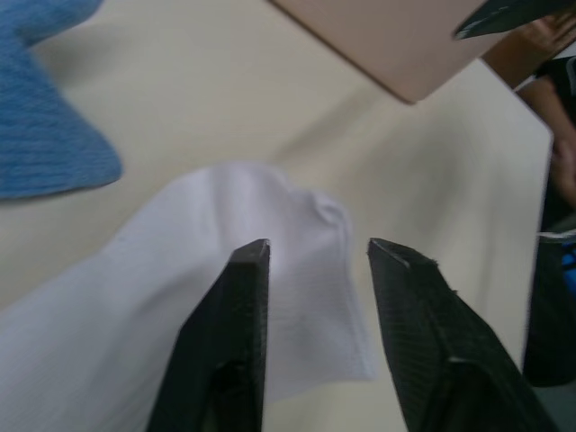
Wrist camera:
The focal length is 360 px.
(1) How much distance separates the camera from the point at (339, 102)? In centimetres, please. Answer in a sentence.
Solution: From the lens, the point at (339, 102) is about 24.2cm away.
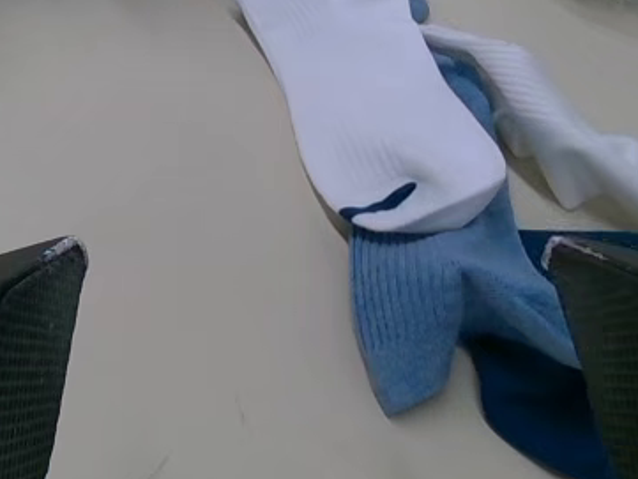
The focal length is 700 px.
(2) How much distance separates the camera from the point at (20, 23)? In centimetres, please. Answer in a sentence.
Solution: From the lens, the point at (20, 23) is about 33.3cm away.
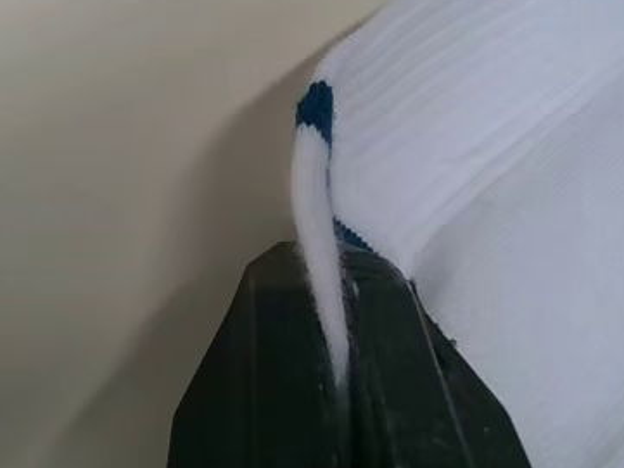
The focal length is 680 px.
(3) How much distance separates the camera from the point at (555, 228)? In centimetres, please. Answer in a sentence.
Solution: From the lens, the point at (555, 228) is about 11.7cm away.
